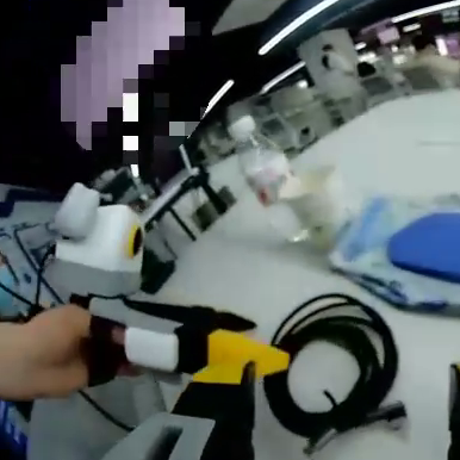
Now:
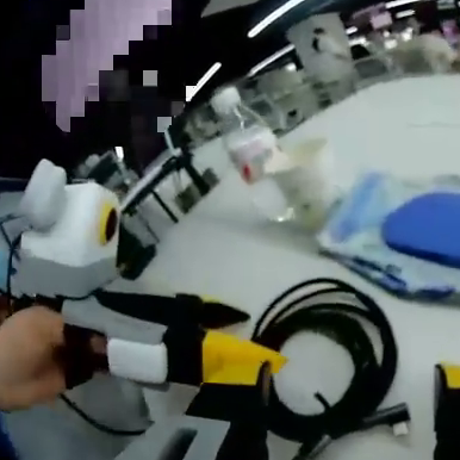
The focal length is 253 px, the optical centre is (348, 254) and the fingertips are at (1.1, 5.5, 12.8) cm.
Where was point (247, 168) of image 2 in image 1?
[263, 193]
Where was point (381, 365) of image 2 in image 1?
[383, 369]
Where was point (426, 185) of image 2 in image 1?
[428, 205]
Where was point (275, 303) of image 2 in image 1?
[291, 316]
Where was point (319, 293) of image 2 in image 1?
[331, 307]
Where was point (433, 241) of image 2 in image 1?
[432, 258]
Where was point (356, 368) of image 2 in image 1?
[361, 371]
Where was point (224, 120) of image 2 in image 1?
[239, 141]
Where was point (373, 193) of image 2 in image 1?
[380, 216]
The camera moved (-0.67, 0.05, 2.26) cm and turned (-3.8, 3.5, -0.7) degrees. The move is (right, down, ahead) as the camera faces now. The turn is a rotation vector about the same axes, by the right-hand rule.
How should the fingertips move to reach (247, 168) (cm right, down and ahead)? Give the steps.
Match in image 1: (263, 193)
Lens distortion: too large to triangulate
Estimated depth ~ 25.3 cm
Right of the camera ~ -11.2 cm
Down from the camera ~ -9.5 cm
Offset = (right, down, depth) - fingertips = (-11.2, -9.5, 25.3) - (1.1, 5.5, 12.8) = (-12.3, -15.0, 12.5) cm
Between the fingers? no
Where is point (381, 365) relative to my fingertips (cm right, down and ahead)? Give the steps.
Match in image 1: (383, 369)
Lens distortion: too large to triangulate
Estimated depth ~ 13.3 cm
Right of the camera ~ 1.8 cm
Down from the camera ~ 6.4 cm
Offset = (right, down, depth) - fingertips = (1.8, 6.4, 13.3) - (1.1, 5.5, 12.8) = (0.7, 0.9, 0.5) cm
Between the fingers? maybe
